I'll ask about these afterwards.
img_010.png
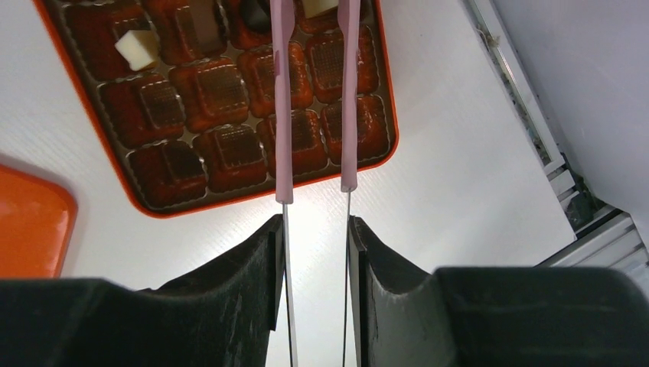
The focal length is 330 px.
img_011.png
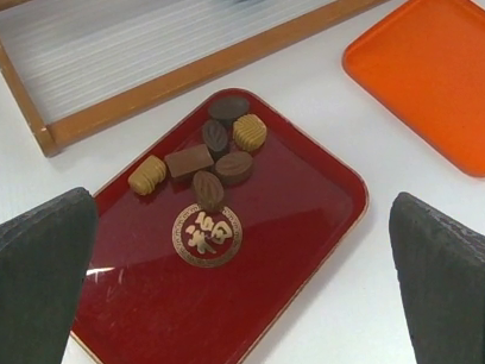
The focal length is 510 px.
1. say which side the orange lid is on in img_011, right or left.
Right
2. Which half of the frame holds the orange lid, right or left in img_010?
Left
